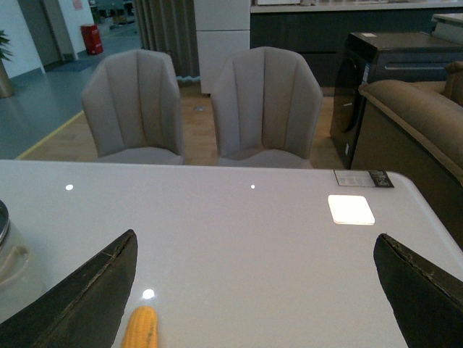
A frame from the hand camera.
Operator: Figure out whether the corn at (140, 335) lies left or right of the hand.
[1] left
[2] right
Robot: 1
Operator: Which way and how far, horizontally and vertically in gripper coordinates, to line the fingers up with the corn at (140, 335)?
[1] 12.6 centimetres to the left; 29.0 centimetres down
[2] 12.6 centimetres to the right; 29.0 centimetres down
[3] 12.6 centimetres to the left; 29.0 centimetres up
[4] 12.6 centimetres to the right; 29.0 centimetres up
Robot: 1
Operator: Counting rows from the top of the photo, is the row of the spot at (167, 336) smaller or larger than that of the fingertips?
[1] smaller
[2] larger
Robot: 2
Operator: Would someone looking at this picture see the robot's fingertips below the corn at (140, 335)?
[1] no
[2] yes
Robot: 1
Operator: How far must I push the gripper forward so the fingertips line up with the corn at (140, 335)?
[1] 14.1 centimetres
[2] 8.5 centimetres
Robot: 1
